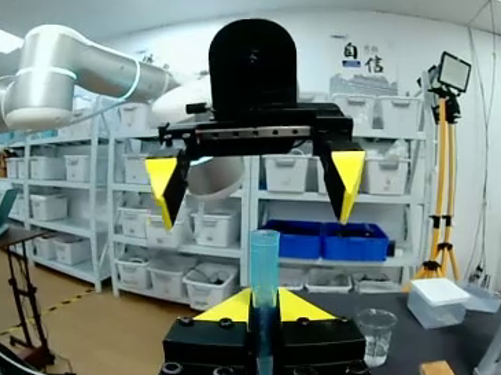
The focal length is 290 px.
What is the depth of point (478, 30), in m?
2.014
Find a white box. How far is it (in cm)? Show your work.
Location: (286, 168)
Edge pixels: (266, 173), (306, 173)
Apparent size = 306 - 266 = 40 px
Actual size ≈ 24.7 cm
Depth = focal length · actual size / apparent size = 290 · 24.7 / 40 = 179.1 cm
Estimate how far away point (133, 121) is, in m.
2.088
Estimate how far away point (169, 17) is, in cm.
245.3
